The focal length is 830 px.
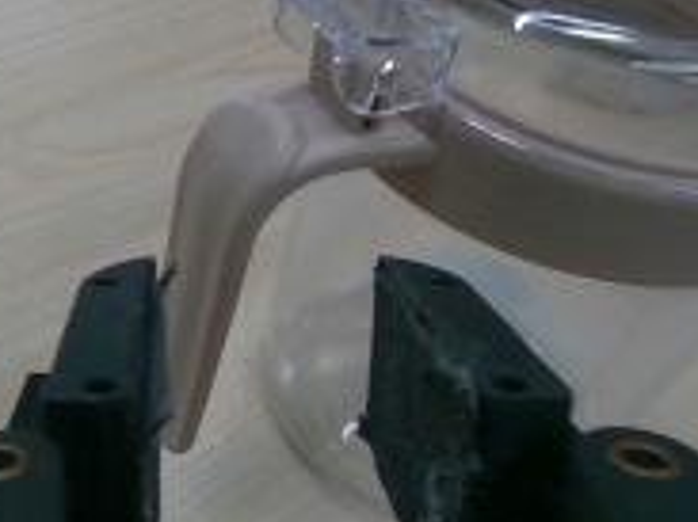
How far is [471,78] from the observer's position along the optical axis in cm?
11.4

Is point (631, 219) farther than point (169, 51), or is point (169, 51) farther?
point (169, 51)

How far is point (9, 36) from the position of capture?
0.271 m

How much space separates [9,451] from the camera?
0.069 m

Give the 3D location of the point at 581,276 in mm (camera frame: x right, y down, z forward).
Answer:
(30, 2, 117)

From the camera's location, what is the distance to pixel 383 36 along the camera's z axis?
10.8cm

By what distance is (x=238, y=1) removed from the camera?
12.62 inches

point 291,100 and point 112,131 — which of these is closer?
point 291,100

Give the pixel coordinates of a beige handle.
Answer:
[223,249]

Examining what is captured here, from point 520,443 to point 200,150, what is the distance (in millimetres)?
58

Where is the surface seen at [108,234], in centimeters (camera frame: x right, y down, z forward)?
(-6.4, -0.7, 21.3)

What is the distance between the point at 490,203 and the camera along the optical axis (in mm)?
113

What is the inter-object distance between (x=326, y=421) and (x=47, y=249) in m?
0.087

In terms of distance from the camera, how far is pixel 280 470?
0.175m

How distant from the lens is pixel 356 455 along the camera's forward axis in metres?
0.174

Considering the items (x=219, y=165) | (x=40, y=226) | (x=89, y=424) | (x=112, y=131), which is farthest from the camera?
(x=112, y=131)

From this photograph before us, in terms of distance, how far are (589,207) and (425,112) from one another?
24mm

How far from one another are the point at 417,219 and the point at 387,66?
0.029 metres
